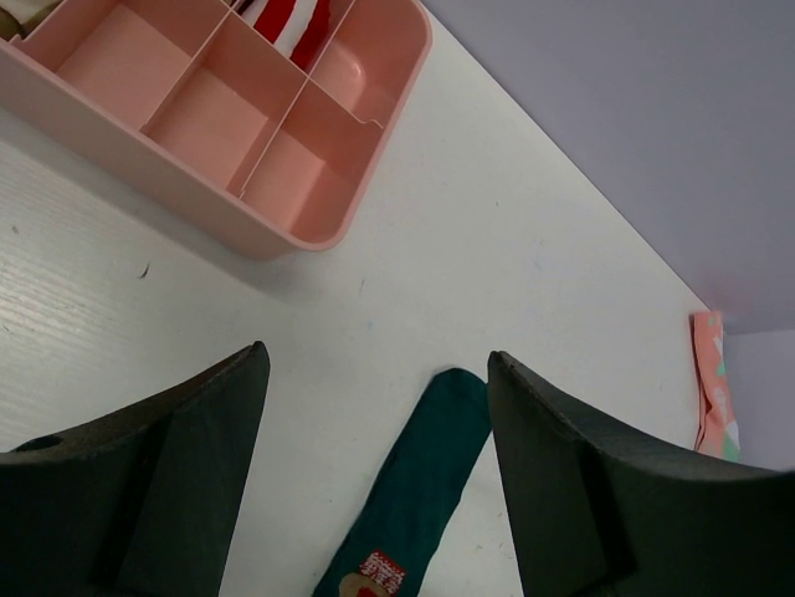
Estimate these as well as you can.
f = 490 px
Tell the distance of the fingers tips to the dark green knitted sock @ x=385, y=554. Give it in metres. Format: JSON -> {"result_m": 0.285}
